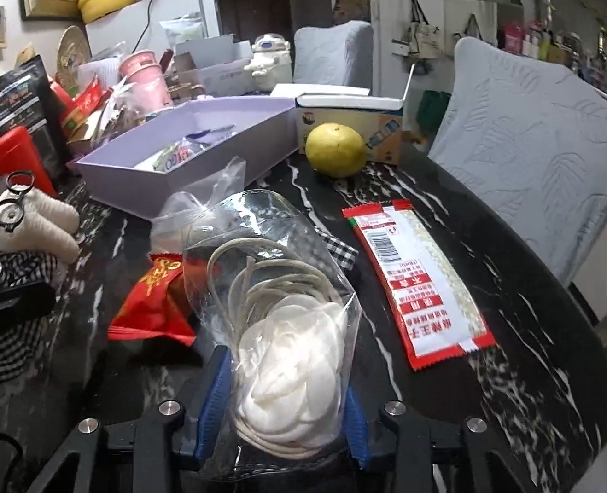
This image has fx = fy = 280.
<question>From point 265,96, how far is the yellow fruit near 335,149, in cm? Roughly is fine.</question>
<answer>Approx. 18 centimetres.</answer>
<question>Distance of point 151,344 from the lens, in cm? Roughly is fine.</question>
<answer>Approx. 14 centimetres.</answer>
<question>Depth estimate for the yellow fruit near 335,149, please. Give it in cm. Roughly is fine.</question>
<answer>Approx. 24 centimetres.</answer>
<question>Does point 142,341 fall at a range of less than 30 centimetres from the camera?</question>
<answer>Yes.</answer>
